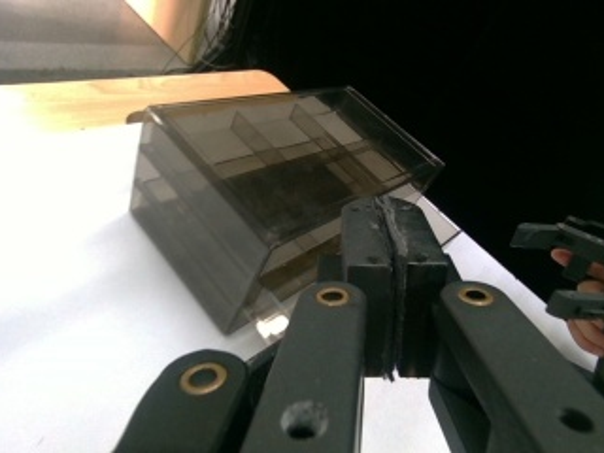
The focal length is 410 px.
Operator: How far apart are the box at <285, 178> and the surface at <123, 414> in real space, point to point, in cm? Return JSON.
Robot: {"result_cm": 17.3}
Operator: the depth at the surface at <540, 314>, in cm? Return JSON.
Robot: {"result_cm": 45.8}
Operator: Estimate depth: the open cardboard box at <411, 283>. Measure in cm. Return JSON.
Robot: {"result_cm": null}
